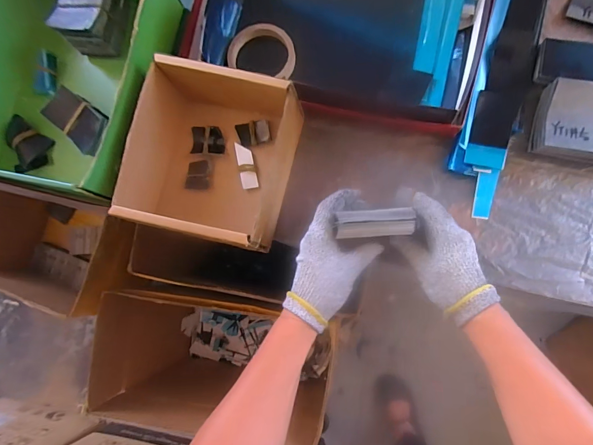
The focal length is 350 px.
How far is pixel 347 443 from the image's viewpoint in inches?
44.86

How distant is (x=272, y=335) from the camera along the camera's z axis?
361 millimetres

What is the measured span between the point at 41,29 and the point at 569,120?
774 mm

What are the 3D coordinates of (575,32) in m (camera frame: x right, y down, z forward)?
(0.370, -0.250, 0.450)

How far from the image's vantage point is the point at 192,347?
3.869ft

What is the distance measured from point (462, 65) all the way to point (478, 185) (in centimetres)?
15.8

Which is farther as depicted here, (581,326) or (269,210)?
(581,326)

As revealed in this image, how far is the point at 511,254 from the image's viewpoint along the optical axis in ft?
1.37

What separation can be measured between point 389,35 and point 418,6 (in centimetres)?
4.9

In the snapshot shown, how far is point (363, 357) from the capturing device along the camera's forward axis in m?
1.16

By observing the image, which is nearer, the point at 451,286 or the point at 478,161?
the point at 451,286

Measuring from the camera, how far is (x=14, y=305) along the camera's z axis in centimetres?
143.6

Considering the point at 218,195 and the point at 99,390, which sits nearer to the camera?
the point at 218,195

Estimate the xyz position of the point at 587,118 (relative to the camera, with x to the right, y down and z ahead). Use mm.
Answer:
(356, -125, 405)

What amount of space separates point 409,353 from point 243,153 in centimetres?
91.2

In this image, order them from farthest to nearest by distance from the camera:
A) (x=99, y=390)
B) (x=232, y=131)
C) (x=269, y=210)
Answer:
(x=99, y=390) > (x=232, y=131) > (x=269, y=210)

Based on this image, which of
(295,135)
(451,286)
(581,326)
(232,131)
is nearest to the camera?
(451,286)

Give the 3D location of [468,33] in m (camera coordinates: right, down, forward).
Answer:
(0.230, -0.249, 0.463)

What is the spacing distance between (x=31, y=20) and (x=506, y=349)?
789 mm

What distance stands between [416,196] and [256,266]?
2.701 feet

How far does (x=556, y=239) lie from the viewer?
16.11 inches

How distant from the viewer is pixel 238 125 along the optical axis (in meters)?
0.51

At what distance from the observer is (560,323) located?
3.309 ft
